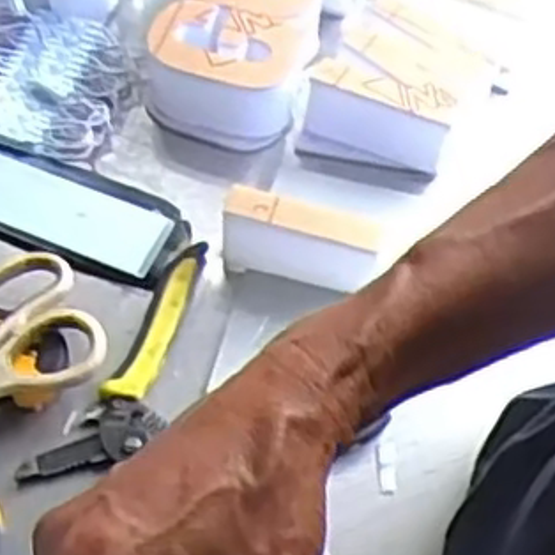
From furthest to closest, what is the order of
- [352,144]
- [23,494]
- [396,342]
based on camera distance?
[352,144], [23,494], [396,342]

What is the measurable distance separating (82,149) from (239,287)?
123 millimetres

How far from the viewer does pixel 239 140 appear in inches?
25.10

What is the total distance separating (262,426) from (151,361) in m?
0.225

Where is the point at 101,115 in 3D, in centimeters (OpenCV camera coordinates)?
(-10.1, -9.2, 63.3)

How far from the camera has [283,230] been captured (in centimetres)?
55.7

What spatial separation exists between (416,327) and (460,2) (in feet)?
1.221

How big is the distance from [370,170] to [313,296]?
97 millimetres

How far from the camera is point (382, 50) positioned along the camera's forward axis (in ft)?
2.064

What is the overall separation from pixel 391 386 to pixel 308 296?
23.6cm

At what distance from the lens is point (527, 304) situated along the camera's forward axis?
36.5 centimetres

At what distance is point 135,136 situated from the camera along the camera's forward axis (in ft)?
2.091

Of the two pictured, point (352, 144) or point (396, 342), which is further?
point (352, 144)

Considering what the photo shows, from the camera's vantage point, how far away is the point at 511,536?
345 mm

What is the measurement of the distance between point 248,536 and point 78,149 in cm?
36.0

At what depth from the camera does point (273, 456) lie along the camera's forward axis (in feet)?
1.031

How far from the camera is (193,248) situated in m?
0.585

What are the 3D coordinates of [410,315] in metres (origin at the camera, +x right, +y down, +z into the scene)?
(0.042, 0.012, 0.343)

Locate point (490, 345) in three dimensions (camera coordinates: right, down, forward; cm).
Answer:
(7.2, 2.3, 37.2)

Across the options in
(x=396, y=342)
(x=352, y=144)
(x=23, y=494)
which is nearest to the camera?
(x=396, y=342)

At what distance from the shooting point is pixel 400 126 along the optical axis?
0.615 meters
